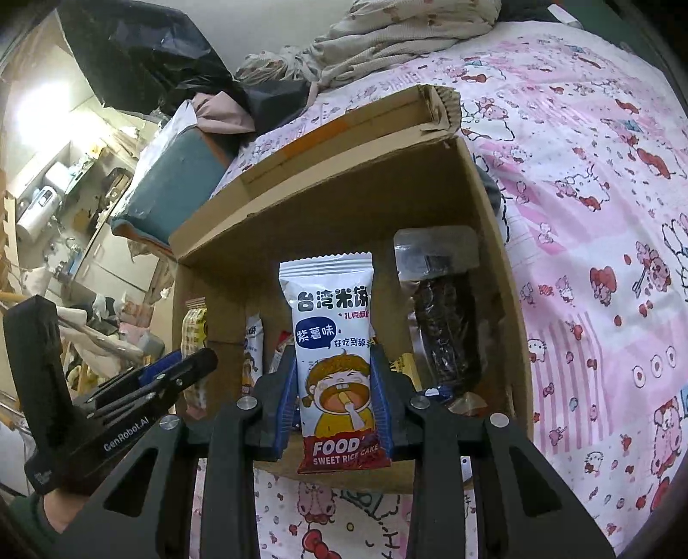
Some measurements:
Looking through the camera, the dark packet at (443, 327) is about 17.9 cm away.
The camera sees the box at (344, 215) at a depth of 19.7 cm.
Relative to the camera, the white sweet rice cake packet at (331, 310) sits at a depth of 11.1 cm.
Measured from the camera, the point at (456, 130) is 11.9 cm away.
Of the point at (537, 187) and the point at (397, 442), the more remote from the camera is the point at (537, 187).
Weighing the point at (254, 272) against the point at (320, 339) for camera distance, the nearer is the point at (320, 339).
